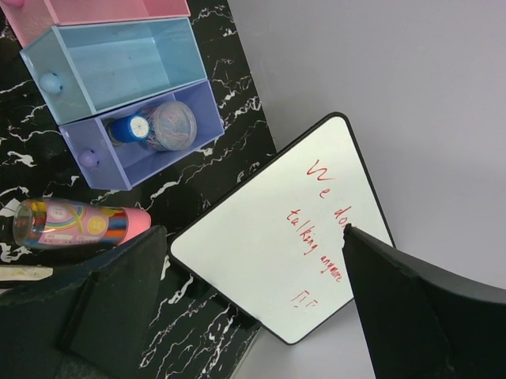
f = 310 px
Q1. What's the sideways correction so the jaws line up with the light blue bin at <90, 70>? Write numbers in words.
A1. left one hundred eighty-three millimetres

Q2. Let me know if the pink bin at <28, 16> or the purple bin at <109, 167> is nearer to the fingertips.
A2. the purple bin

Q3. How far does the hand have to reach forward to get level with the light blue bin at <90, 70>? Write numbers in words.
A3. two hundred forty-six millimetres

